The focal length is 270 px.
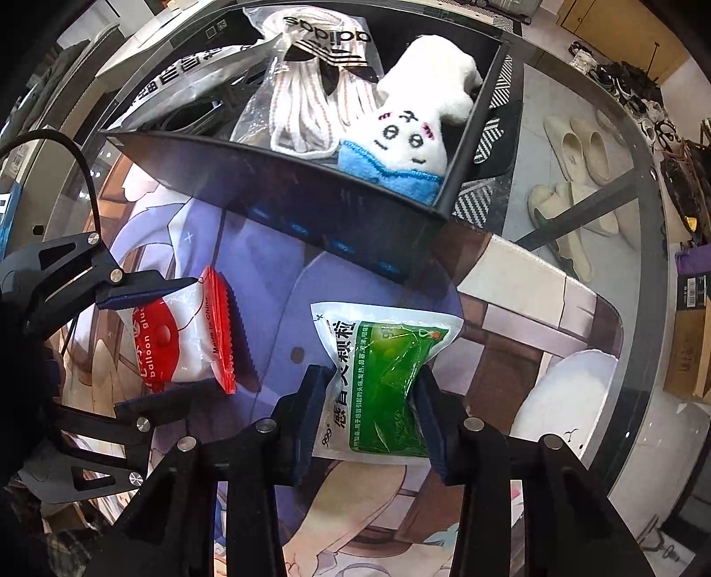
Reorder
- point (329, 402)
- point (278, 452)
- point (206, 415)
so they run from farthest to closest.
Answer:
point (206, 415) > point (329, 402) > point (278, 452)

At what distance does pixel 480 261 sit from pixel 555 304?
58 millimetres

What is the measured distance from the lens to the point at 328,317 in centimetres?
10.4

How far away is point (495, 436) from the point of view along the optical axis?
0.066 m

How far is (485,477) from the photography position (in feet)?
0.170

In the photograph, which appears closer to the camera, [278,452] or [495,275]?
[278,452]

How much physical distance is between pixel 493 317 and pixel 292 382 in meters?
0.114

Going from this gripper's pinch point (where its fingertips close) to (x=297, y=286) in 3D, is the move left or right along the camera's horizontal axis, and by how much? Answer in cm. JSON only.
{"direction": "left", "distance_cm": 3.9}

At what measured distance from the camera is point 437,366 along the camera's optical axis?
137mm

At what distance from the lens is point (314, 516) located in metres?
0.130

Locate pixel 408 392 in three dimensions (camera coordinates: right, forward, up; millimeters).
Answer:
(15, 102, -33)

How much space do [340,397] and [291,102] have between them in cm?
16.4

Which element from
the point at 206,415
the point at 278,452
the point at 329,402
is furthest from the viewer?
the point at 206,415

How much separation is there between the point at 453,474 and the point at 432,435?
0.70 inches

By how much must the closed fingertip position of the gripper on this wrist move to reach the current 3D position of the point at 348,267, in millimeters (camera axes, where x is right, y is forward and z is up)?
(-12, 12, 57)

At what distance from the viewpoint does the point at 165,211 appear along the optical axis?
142mm

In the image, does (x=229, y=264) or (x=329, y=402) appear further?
(x=229, y=264)

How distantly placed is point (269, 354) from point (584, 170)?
96.8 centimetres

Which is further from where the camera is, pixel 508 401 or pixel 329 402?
pixel 508 401

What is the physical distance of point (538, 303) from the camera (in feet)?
0.456

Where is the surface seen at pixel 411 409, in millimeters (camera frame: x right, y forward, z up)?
(16, 101, -40)

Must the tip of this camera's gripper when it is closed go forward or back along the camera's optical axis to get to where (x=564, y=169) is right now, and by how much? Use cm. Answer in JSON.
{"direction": "forward", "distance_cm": 45.5}

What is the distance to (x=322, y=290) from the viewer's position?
14.1cm

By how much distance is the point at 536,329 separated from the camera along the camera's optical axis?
0.138 metres

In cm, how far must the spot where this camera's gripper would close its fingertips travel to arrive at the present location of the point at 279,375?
4.9

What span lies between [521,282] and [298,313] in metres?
0.125

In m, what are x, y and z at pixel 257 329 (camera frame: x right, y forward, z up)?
(-0.060, 0.138, -0.012)
